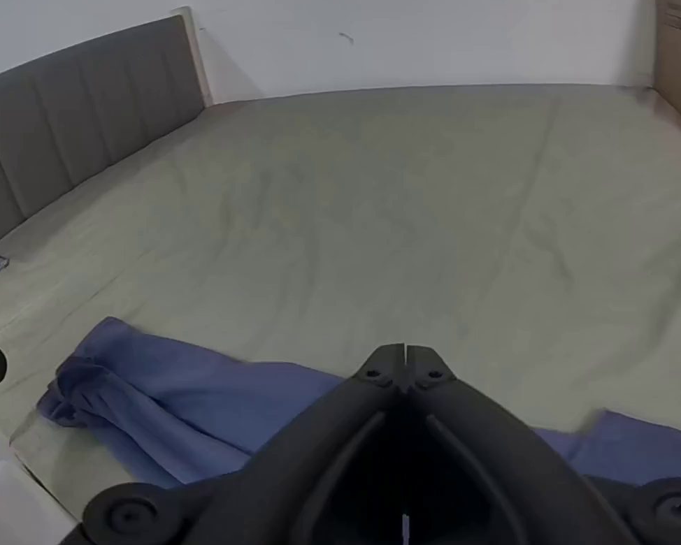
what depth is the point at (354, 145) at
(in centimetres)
75.0 cm
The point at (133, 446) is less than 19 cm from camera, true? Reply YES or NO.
NO
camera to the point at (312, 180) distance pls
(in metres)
0.663 m
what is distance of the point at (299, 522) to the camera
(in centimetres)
5.8 cm
